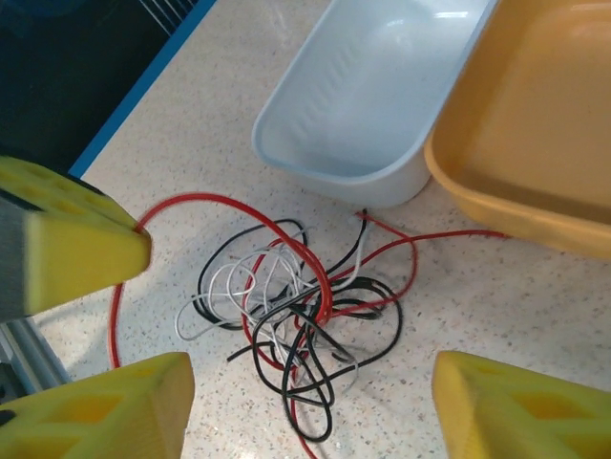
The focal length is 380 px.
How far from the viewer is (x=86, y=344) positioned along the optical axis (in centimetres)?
40.4

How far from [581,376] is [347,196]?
0.622 ft

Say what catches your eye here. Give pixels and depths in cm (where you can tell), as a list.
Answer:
- orange bin [544,115]: 28.9 cm
- cables [296,316]

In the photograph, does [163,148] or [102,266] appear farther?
[163,148]

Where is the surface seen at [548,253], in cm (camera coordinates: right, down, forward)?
(16.3, 1.4, 25.1)

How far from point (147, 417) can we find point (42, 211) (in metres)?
0.08

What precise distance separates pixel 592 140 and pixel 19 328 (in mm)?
601

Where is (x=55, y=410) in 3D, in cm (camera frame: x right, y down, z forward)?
(-4.5, 3.2, 6.7)

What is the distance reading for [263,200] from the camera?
0.38 m

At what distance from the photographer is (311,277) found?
1.054 ft

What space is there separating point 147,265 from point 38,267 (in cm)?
3.5

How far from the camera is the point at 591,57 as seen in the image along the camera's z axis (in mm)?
292

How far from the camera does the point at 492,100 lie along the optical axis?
308 millimetres

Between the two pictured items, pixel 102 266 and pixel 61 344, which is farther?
pixel 61 344

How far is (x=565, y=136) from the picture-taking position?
10.84 inches

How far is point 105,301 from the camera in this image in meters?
0.42

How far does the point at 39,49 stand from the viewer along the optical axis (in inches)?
21.20

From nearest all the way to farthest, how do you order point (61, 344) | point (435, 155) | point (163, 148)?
point (435, 155), point (61, 344), point (163, 148)
